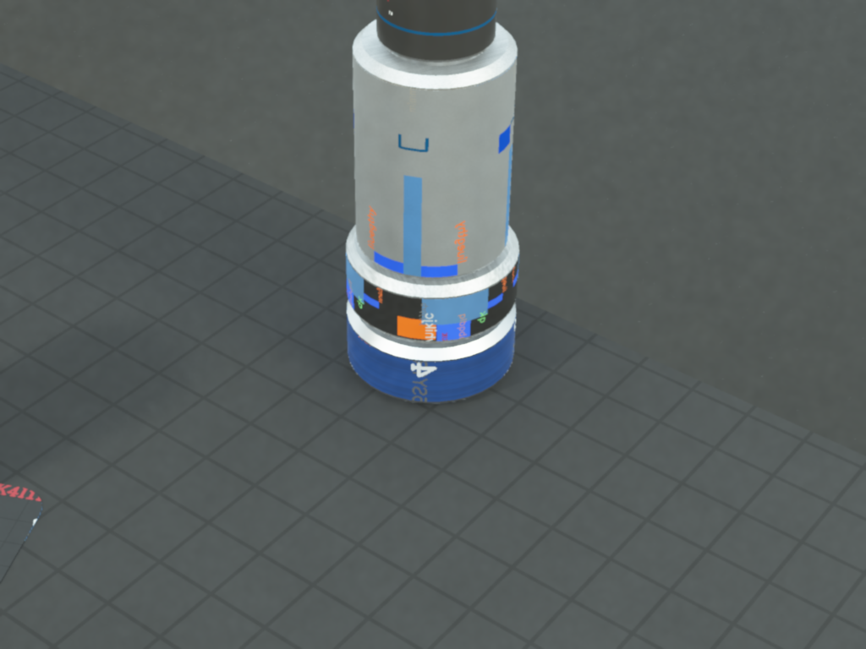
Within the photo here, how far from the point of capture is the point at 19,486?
2.541 ft

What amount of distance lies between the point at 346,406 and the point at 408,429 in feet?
0.116

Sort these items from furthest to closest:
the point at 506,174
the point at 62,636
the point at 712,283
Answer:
the point at 712,283 > the point at 506,174 > the point at 62,636

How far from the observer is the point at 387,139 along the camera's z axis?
74.3cm

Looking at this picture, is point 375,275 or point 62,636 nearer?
point 62,636

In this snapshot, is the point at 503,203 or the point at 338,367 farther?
the point at 338,367

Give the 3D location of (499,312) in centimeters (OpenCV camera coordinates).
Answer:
(3.2, -0.6, 80.9)

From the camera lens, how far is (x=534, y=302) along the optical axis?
2.259m

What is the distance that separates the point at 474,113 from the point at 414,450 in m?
0.169

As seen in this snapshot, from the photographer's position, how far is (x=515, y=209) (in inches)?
95.99

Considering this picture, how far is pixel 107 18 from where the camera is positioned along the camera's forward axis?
9.496 ft

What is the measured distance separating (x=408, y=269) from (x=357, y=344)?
61 millimetres

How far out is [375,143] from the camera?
0.750 m

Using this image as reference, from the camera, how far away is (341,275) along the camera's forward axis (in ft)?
2.983

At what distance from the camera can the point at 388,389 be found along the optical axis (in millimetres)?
821

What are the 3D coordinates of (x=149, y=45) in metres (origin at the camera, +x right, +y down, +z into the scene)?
(-0.480, -0.473, 2.819)

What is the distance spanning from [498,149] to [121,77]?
6.804 ft

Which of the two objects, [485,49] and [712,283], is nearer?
[485,49]

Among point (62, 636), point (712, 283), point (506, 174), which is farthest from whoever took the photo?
point (712, 283)

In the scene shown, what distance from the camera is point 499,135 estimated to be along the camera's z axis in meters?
0.752

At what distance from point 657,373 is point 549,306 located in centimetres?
140.7

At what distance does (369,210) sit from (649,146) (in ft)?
6.082

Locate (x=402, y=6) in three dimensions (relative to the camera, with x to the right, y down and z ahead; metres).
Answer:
(-0.013, -0.136, 0.710)
